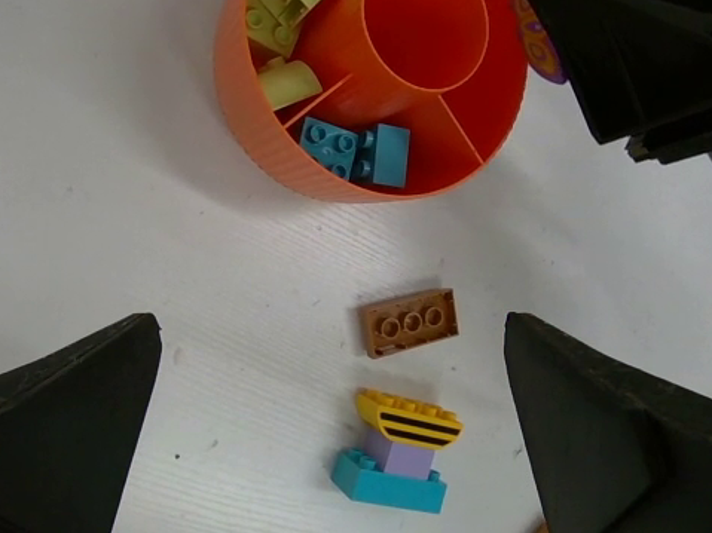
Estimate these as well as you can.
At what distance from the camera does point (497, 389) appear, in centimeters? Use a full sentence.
Point (497, 389) has a depth from the camera of 41.2 cm.

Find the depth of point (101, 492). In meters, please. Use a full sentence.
The z-distance from the camera to point (101, 492) is 0.118 m.

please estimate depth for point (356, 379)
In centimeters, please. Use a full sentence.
The range from the camera to point (356, 379) is 36.6 cm.

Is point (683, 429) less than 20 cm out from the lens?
Yep.

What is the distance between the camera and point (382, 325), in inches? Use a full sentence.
Measured from the camera, point (382, 325) is 14.2 in away.

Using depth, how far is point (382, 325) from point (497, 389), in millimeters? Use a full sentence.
The actual distance between point (382, 325) and point (497, 389) is close to 110 mm.

